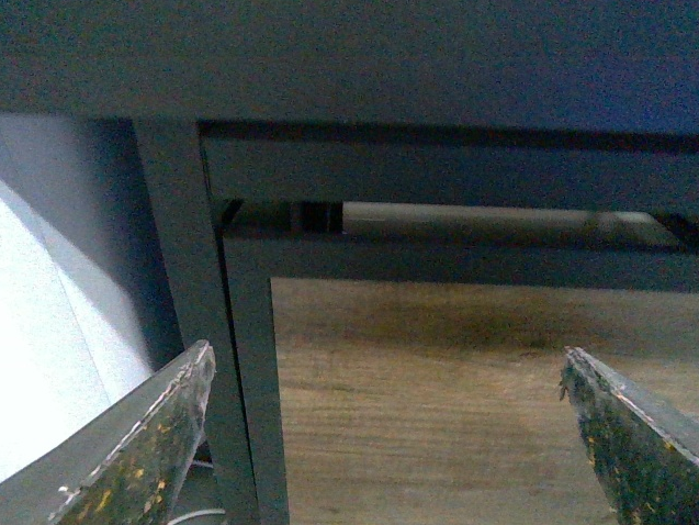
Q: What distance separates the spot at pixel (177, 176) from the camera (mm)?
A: 228
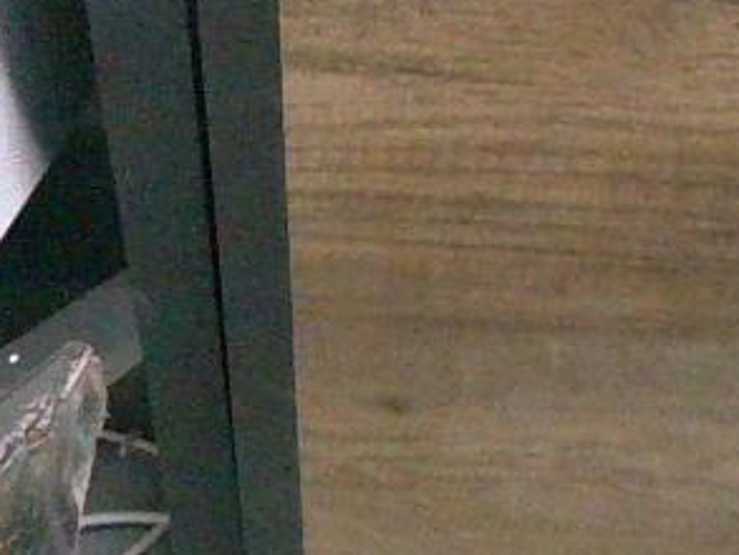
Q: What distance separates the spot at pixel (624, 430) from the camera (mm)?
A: 458
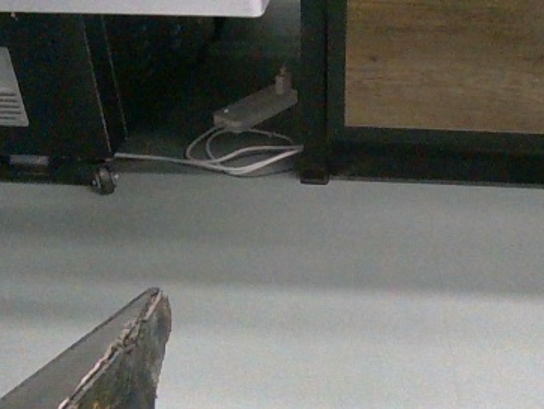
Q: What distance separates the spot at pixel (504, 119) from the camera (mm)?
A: 995
